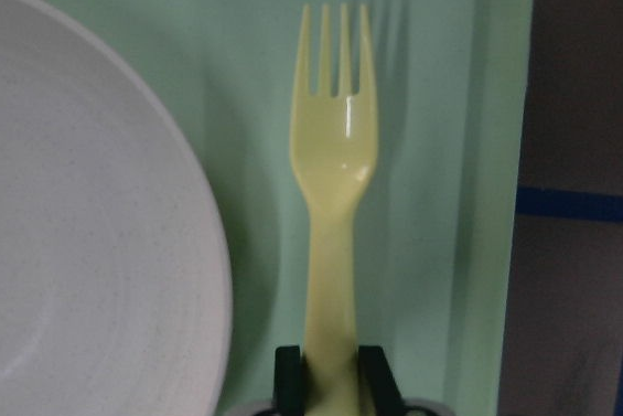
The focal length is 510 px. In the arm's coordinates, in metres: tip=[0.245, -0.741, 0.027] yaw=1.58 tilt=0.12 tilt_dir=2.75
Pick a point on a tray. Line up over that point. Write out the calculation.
Tray: at (196, 6)
Where the gripper would land: (329, 379)
Error right in the picture ≈ -0.040 m
Error up in the picture ≈ 0.121 m
Picture right, in the arm's axes = (cos(yaw), sin(yaw)) = (cos(1.58), sin(1.58)) = (-0.009, 1.000)
Picture up, in the arm's axes = (-sin(yaw), cos(yaw)) = (-1.000, -0.009)
Move = error right × picture right + error up × picture up = -0.040 × (-0.009, 1.000) + 0.121 × (-1.000, -0.009) = (-0.121, -0.041) m
Target = tip + move = (0.245, -0.741) + (-0.121, -0.041) = (0.124, -0.782) m
Length of the move = √((-0.121)² + (-0.041)²) = 0.128 m
Lined up to begin with (within 0.02 m)? 0.128 ≥ 0.02, so no
